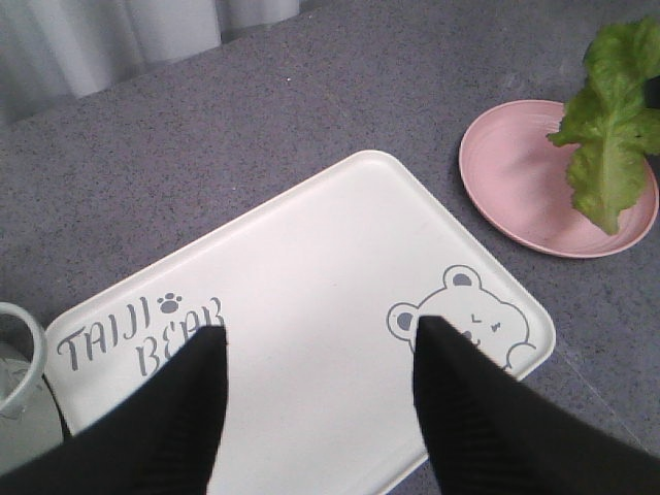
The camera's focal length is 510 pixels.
Prompt: How far are the surface at x=425, y=66 and the surface at x=583, y=472 from each other (millimetres)? Roughly is fine.
Response: 612 mm

Prompt: How far are the surface at x=431, y=258 and the surface at x=513, y=196 from each other (millimetres)? Roughly is fine.
Response: 114 mm

Prompt: How far are the surface at x=64, y=331 and the surface at x=293, y=21 from each other (millimetres)? Roughly is fine.
Response: 463 mm

Prompt: Between the surface at x=425, y=66 and the surface at x=583, y=472, what's closest to the camera?
Response: The surface at x=583, y=472

Prompt: Find the distance between the surface at x=431, y=258 and the camera. Measure in millimetres. Roughly is fine.
Response: 476 mm

Prompt: Of the surface at x=455, y=163 and the surface at x=64, y=331, which is a longer way from the camera?
Response: The surface at x=455, y=163

Prompt: hey which is further back, the surface at x=293, y=21 or the surface at x=513, y=196
Response: The surface at x=293, y=21

